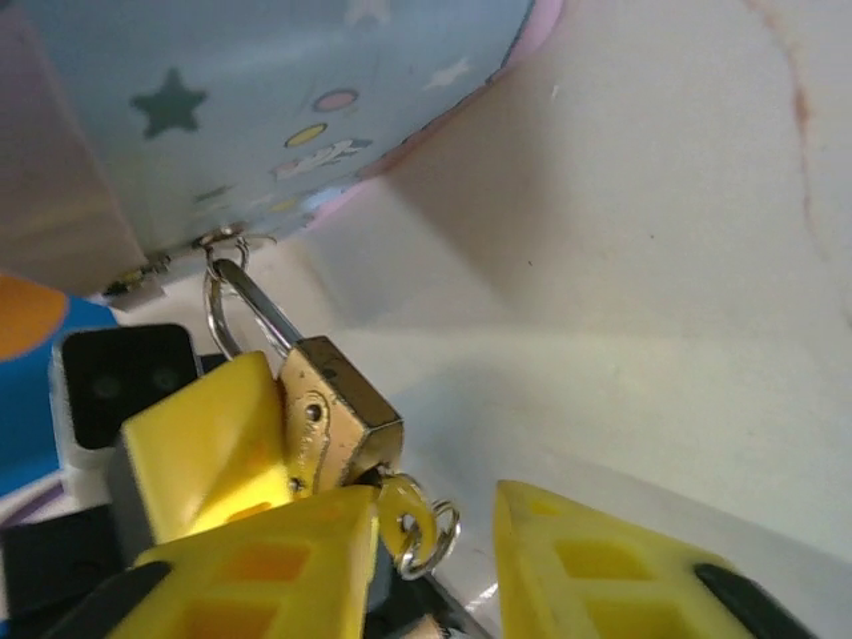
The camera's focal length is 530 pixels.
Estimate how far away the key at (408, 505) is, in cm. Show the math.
Real size: about 1.2 cm
Opposite edges: (408, 475), (408, 550)
Apparent size = 550 - 475 = 75 px
Distance from the camera = focal length * real size / apparent size = 530 * 1.2 / 75 = 8.5 cm
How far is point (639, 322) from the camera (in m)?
0.080
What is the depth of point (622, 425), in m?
0.095
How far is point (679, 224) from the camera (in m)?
0.067
